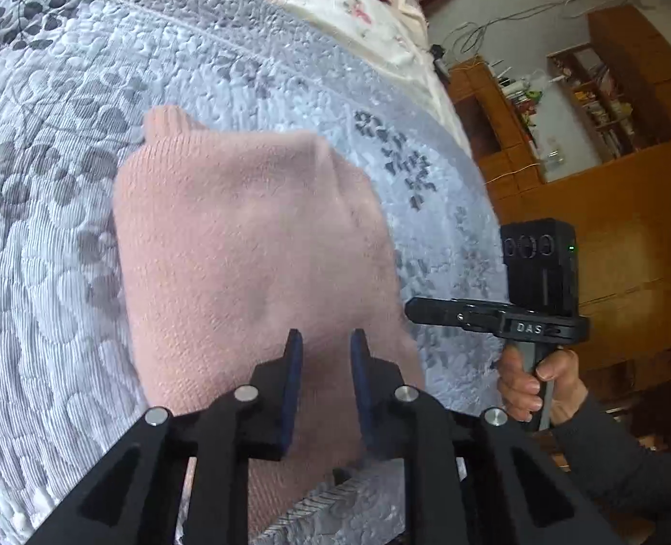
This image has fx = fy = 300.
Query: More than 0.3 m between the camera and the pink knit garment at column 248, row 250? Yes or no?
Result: No.
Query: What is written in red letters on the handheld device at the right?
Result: The letters on the device are white rather than red, and they read "DAS".
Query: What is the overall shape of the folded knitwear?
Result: It is roughly rectangular, with uneven, rounded corners.
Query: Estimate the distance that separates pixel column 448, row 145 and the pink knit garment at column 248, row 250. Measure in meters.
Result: 0.71 m.
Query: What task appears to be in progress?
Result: Folding a garment on a bed.
